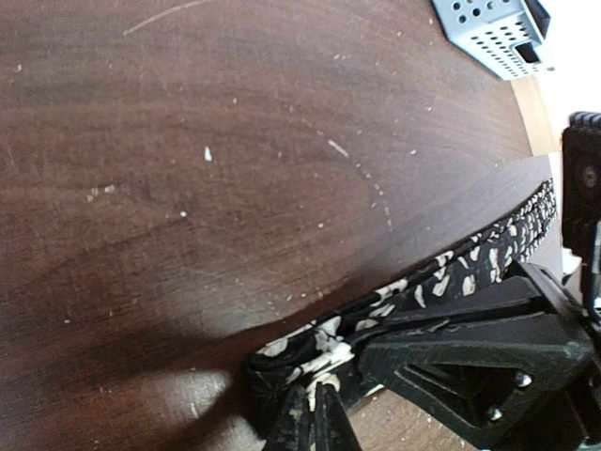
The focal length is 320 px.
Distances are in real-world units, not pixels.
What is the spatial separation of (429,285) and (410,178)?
0.059m

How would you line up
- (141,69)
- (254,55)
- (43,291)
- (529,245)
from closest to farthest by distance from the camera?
(43,291), (141,69), (254,55), (529,245)

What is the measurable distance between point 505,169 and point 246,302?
31.5 centimetres

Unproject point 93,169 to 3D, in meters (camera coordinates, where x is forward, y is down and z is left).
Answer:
(0.075, -0.019, 0.062)

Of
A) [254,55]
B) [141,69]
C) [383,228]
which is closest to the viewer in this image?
[141,69]

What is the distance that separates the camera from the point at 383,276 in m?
0.147

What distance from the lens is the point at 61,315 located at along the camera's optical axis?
6.6cm

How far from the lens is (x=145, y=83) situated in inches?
3.34

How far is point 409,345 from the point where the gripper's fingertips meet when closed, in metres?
0.038

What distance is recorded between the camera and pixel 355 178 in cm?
14.0

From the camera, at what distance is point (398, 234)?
0.515ft

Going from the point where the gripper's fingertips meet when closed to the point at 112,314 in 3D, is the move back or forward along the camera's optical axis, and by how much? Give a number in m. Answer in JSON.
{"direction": "back", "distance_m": 0.018}

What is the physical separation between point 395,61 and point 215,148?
139 mm

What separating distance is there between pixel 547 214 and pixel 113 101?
514 mm

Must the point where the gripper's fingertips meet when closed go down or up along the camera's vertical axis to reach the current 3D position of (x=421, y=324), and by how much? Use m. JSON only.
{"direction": "up", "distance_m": 0.017}

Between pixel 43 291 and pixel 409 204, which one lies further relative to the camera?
pixel 409 204

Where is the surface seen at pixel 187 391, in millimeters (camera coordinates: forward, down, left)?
(87, 50, 39)

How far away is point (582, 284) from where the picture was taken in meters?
0.092

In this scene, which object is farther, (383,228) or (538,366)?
(383,228)

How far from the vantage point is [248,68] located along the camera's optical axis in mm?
109

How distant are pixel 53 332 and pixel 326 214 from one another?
10.5cm

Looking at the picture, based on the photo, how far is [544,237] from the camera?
0.364 m

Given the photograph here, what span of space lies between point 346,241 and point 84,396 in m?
0.114

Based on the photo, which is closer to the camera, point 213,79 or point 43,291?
point 43,291

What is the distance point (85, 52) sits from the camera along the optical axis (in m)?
0.072

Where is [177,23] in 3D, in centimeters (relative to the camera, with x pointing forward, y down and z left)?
(9.1, -7.7, 4.8)

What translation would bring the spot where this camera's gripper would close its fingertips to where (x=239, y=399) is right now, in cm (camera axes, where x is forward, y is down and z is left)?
(0.4, 0.5, 2.5)
